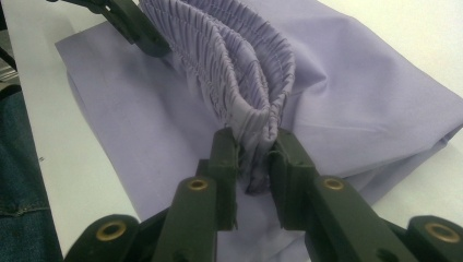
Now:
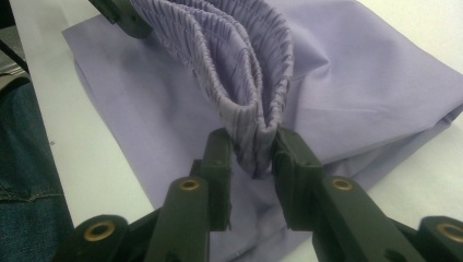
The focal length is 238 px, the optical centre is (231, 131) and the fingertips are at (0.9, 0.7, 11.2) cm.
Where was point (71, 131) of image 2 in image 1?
[61, 146]
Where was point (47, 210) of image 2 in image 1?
[35, 225]
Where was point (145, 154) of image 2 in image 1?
[138, 171]
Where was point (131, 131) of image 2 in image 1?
[124, 147]
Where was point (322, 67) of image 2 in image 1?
[320, 82]
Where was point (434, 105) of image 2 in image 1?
[432, 126]
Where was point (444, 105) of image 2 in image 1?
[442, 126]
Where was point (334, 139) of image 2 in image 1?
[332, 159]
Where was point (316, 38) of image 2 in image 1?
[314, 53]
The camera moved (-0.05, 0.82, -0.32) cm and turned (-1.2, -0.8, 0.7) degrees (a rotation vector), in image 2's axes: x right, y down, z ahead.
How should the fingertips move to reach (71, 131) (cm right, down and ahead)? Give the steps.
In image 1: (61, 146)
Lens distortion: small
Without the rotation = (61, 146) rotated by (1.2, 0.8, -0.7) degrees = (66, 143)
Disparity in y = 143 - 131 = 12 px
Pixels from centre = 143 - 131 = 12 px
Depth = (focal length * move down - pixels from centre * move ahead) / disparity = (238 * 0.82 - 12 * (-0.32)) / 12 = (195.16 - (-3.84)) / 12 = 199 / 12 = 16.6 cm
Right of the camera = (x - centre x) * depth / focal length = (71 - 231) * 16.6 / 238 = -11.2 cm
Down from the camera = (y - centre y) * depth / focal length = (131 - 131) * 16.6 / 238 = 0.0 cm
Offset = (right, down, depth) - fingertips = (-11.2, 0.0, 16.6) - (0.9, 0.7, 11.2) = (-12.1, -0.7, 5.4) cm
Would closing now pinch that exact spot? no
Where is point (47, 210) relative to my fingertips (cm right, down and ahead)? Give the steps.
In image 1: (35, 225)
Lens distortion: small
Without the rotation = (35, 225) rotated by (1.2, 0.8, -0.7) degrees = (43, 221)
Disparity in y = 221 - 210 = 11 px
Pixels from centre = 221 - 131 = 90 px
Depth = (focal length * move down - pixels from centre * move ahead) / disparity = (238 * 0.82 - 90 * (-0.32)) / 11 = (195.16 - (-28.8)) / 11 = 223.96 / 11 = 20.4 cm
Right of the camera ~ -15.9 cm
Down from the camera ~ 6.9 cm
Offset = (right, down, depth) - fingertips = (-15.9, 6.9, 20.4) - (0.9, 0.7, 11.2) = (-16.8, 6.2, 9.2) cm
Would closing now pinch that exact spot? no
